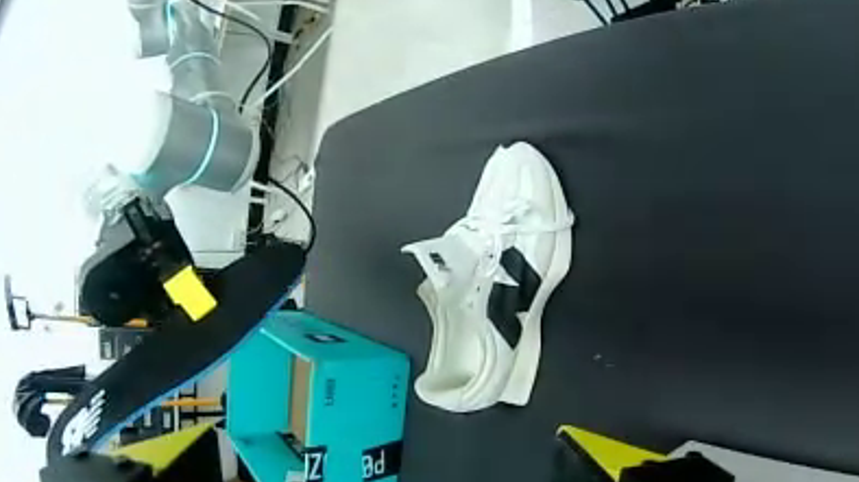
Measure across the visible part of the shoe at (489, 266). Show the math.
Actual size ≈ 24.0 cm
Endpoints: (481, 176), (503, 402)
Size in pixels = √((503 - 481)² + (402 - 176)²) = 227 px
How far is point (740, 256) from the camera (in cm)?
29.5
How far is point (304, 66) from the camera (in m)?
3.083
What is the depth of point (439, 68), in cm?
183.6
